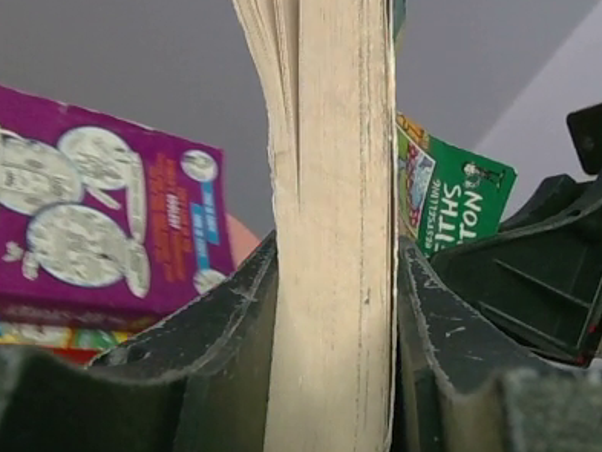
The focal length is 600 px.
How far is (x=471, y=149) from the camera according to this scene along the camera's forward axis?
35.83 inches

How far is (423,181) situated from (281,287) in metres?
0.164

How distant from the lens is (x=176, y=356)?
0.081 m

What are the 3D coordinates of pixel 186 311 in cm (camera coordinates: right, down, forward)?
(-1.8, 1.3, 9.9)

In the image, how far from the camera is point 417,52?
731 millimetres

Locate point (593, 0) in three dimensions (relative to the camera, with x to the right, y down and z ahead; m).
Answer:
(0.399, -0.307, 0.757)

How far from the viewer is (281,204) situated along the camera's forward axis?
127 mm

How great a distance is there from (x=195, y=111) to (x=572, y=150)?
0.510 metres

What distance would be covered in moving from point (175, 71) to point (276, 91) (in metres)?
0.550

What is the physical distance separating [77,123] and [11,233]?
8.7 cm

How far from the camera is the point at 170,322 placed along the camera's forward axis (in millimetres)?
95

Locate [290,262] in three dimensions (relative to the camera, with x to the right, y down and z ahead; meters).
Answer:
(-0.002, 0.007, 0.124)

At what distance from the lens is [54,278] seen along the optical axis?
0.301 m

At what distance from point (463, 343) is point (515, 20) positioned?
2.479 feet

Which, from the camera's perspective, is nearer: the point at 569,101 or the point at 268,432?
the point at 268,432

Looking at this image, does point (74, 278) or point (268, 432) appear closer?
point (268, 432)

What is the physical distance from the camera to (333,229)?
4.83 inches

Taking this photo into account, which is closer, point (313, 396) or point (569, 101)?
point (313, 396)

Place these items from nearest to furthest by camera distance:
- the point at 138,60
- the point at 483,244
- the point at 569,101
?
the point at 483,244 < the point at 138,60 < the point at 569,101

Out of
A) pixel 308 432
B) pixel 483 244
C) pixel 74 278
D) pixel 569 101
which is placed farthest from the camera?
pixel 569 101

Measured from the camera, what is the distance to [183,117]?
2.290ft

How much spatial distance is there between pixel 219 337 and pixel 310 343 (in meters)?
0.033

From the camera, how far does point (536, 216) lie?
1.028 feet
